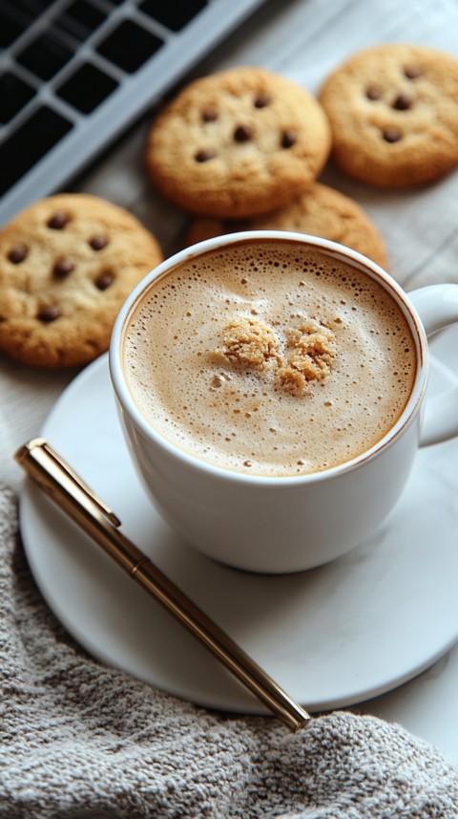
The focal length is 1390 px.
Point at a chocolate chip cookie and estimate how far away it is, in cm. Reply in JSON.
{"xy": [307, 219], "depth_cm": 49.0}
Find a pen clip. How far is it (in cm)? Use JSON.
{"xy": [68, 476], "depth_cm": 41.3}
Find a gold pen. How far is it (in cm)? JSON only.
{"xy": [149, 575], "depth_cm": 39.5}
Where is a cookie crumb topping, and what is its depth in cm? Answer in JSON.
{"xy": [287, 360], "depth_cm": 37.5}
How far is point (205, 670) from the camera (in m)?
0.389
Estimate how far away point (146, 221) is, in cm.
50.7
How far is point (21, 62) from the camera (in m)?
0.523
